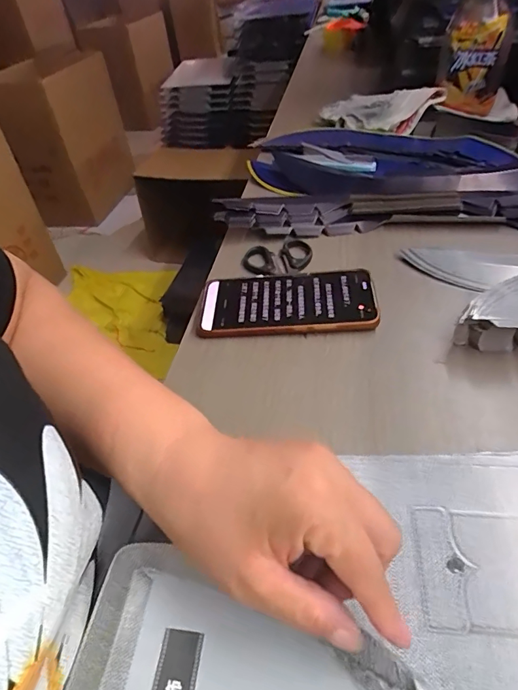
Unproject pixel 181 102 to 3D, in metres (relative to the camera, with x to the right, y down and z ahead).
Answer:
(-0.330, -1.035, 1.893)

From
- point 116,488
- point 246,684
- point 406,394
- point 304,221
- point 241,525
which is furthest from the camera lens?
point 304,221

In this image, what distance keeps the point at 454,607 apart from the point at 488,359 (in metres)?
0.20

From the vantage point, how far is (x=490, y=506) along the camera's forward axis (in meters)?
0.26

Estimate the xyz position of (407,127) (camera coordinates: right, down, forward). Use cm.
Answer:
(23.8, -34.9, 71.0)

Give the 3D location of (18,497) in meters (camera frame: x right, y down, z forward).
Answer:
(-0.076, 0.048, 0.140)

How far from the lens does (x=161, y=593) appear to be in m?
0.24

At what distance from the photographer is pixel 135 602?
234 millimetres

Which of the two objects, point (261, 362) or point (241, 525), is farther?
point (261, 362)

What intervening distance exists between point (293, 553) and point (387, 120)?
2.397 ft

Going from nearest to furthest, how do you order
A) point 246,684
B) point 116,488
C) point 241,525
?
1. point 241,525
2. point 246,684
3. point 116,488

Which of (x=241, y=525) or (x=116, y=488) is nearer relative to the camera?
(x=241, y=525)

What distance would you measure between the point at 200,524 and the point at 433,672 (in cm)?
13.0

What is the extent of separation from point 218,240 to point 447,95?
3.628 feet

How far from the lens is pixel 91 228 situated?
2.51m

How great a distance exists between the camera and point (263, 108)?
1845 millimetres

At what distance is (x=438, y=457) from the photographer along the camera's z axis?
0.29m

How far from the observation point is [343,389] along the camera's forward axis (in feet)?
1.18

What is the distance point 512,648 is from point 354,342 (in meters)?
0.23

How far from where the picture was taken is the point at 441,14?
2.668 feet

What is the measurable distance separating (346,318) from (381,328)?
0.103 feet

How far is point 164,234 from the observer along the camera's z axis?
183.3 cm

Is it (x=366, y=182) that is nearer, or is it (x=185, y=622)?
(x=185, y=622)
